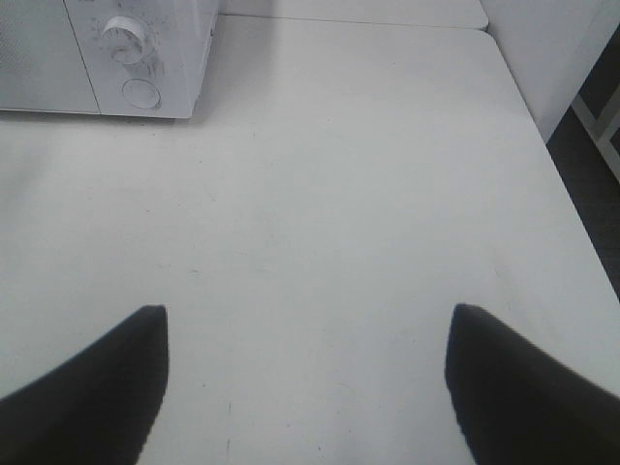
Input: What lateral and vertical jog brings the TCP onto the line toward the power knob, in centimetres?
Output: Left: 15.1 centimetres, then up: 6.7 centimetres.
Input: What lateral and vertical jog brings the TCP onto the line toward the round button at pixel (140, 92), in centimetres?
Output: Left: 15.9 centimetres, then up: 1.3 centimetres.
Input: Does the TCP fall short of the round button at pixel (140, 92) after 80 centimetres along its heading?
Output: No.
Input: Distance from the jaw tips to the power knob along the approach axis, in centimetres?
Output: Around 34.5 centimetres.
